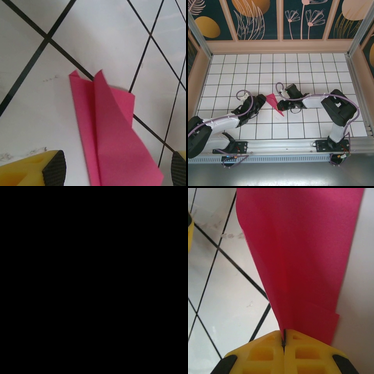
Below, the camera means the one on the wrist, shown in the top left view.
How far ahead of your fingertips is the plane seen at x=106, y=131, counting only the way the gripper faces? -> ~6.0 centimeters
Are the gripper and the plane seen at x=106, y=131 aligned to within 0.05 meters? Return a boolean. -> true
